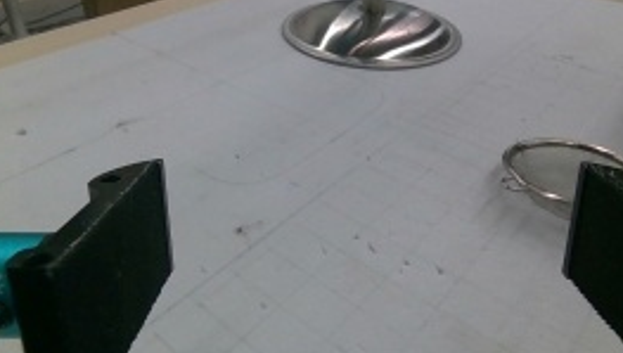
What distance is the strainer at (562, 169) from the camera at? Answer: 0.278 meters.
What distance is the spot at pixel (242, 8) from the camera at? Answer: 0.468 meters.
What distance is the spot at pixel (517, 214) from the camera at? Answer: 0.248 meters.
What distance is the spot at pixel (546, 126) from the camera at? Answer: 0.314 meters.
